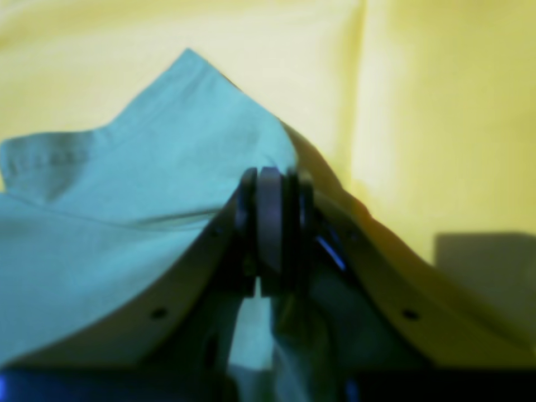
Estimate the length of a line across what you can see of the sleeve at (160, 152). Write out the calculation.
Physical size ≈ 12.4 cm
Edge pixels: (50, 208), (257, 104)
Size in the image = √((257 - 50)² + (208 - 104)²) = 232 px
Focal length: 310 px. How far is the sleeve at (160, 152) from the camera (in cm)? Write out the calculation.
Depth = focal length · physical size / size in the image = 310 · 12.4 / 232 = 16.6 cm
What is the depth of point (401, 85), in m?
0.144
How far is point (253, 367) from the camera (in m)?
0.126
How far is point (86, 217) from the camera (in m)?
0.158
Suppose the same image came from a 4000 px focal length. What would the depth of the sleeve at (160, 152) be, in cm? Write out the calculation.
Depth = focal length · physical size / size in the image = 4000 · 12.4 / 232 = 213.8 cm
